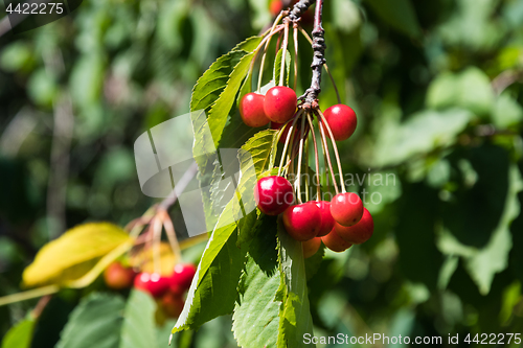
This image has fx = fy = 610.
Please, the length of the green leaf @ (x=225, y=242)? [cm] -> 11.3 centimetres
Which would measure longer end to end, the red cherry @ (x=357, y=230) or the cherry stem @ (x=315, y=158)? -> the cherry stem
